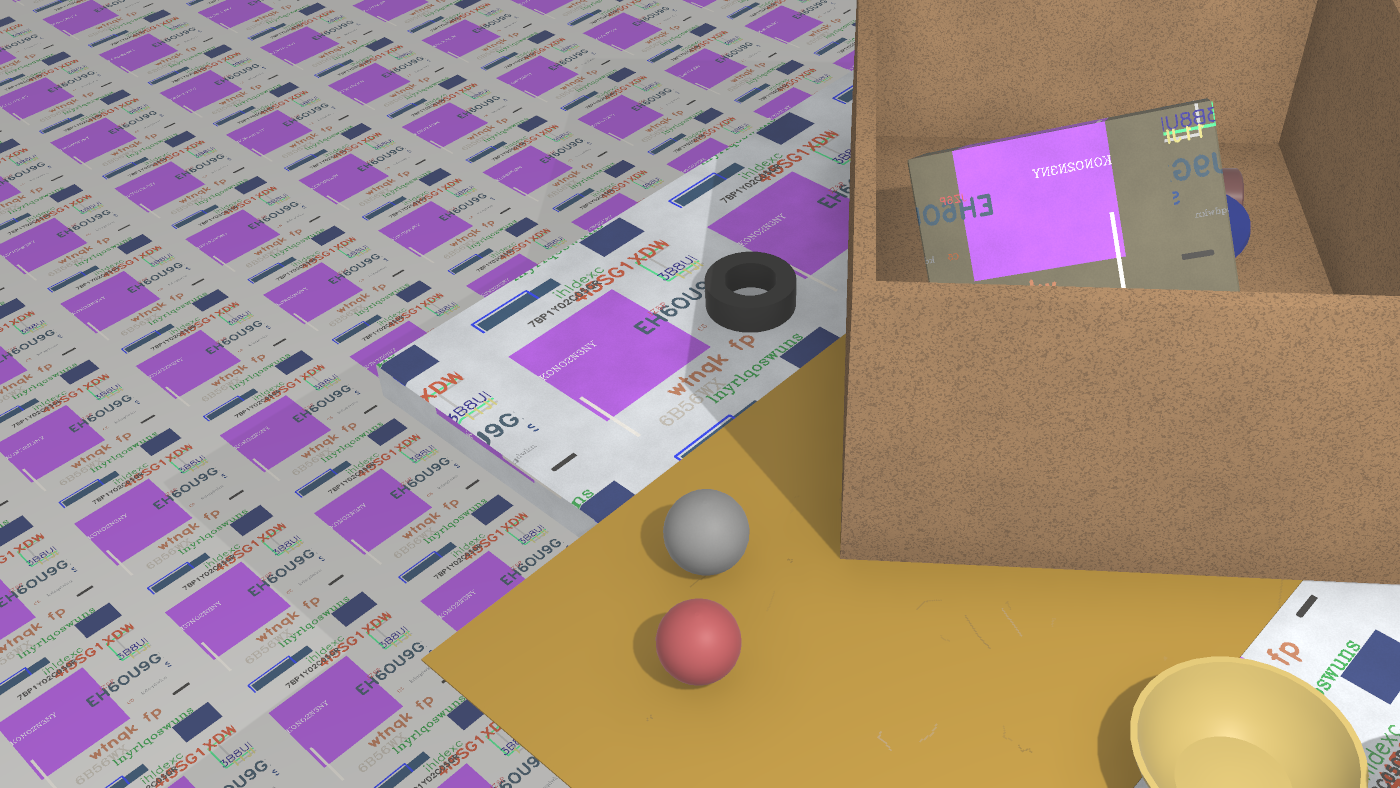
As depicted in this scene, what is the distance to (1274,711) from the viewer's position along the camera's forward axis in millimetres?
645

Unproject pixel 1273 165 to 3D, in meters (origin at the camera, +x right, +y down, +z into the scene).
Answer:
(0.384, -0.153, 0.979)

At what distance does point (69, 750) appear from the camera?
4.546ft

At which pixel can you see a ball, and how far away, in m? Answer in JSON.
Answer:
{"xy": [706, 532], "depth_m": 0.705}

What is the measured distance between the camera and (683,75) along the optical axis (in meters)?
2.274

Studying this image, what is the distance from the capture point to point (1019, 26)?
957 millimetres

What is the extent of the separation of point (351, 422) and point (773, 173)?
866 millimetres

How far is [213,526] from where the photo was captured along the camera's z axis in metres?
1.595

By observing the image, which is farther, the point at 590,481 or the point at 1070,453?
the point at 590,481

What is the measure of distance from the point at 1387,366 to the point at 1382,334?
0.062ft

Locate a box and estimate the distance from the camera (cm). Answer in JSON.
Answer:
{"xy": [1082, 206], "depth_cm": 74.9}

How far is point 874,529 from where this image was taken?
722mm

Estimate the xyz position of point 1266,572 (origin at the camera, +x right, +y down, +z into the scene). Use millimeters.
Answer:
(278, 88, 718)

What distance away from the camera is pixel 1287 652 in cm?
68.9

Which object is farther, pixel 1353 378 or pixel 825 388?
pixel 825 388

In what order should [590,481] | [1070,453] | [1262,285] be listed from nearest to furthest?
[1070,453]
[590,481]
[1262,285]

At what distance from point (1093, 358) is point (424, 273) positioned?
4.581ft

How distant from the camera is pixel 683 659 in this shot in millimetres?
660

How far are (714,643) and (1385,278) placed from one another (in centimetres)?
42.8
